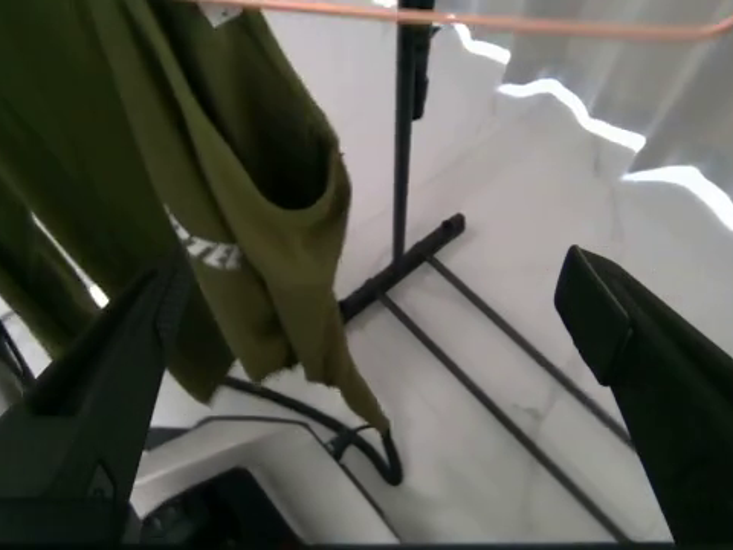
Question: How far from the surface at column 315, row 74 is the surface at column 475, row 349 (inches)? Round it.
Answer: 37in.

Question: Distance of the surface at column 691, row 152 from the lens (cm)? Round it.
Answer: 113cm.

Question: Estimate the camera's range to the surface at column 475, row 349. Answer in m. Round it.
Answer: 1.03m.

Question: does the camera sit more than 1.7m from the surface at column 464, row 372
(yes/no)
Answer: No.

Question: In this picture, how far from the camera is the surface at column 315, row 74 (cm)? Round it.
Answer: 146cm.

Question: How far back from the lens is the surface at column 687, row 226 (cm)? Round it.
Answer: 114cm.

